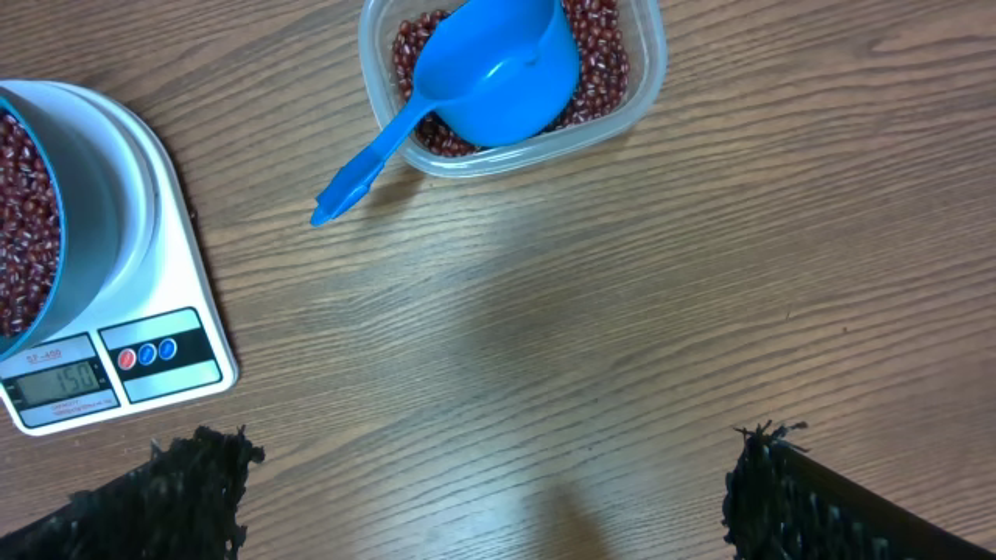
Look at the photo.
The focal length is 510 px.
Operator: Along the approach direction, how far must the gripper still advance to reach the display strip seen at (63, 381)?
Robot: About 20.2 centimeters.
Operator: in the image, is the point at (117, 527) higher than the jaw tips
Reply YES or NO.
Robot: NO.
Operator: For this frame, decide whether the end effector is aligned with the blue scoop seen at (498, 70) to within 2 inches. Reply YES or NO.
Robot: NO.
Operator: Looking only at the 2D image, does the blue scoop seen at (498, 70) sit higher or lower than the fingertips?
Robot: Higher.
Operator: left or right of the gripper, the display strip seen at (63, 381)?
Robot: Left.
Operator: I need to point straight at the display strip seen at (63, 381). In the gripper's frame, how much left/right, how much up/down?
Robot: Left 29.0 centimeters, down 13.2 centimeters.
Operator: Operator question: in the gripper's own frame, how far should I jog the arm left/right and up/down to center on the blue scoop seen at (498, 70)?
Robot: Right 0.1 centimeters, up 6.1 centimeters.
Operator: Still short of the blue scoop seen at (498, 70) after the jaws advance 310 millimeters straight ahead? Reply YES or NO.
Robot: NO.
